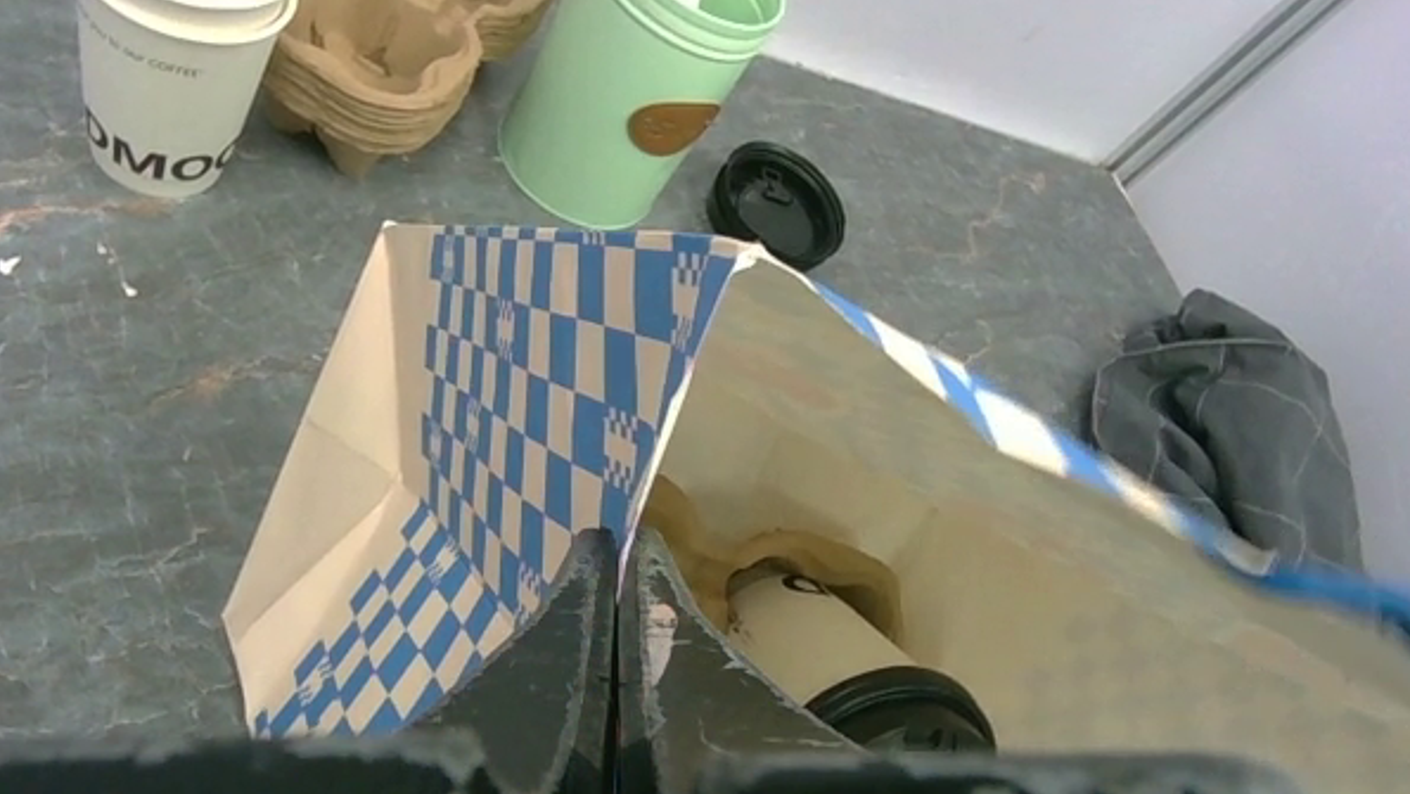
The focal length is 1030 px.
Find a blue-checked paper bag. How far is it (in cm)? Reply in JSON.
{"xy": [562, 363], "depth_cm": 16.9}
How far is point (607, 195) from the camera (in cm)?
59.5
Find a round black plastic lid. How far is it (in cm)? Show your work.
Pixel: (773, 202)
Endpoints: (719, 176), (842, 230)
Size in the image = sqrt((842 - 719)^2 + (230 - 176)^2) = 134 px
Actual size: about 9.2 cm
Depth = focal length * actual size / size in the image = 1030 * 9.2 / 134 = 70.7 cm
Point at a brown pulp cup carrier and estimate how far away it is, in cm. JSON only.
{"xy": [425, 1], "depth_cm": 54.1}
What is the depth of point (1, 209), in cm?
44.6
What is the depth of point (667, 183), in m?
0.672
